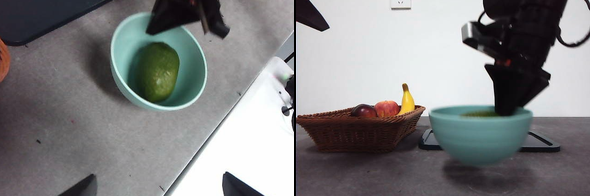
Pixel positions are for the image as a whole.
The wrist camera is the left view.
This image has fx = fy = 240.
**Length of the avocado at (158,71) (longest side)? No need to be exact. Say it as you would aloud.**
Seventy-nine millimetres.

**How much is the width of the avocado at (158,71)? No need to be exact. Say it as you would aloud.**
Fifty-one millimetres.

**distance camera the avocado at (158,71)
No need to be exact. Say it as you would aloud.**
Three hundred seven millimetres.

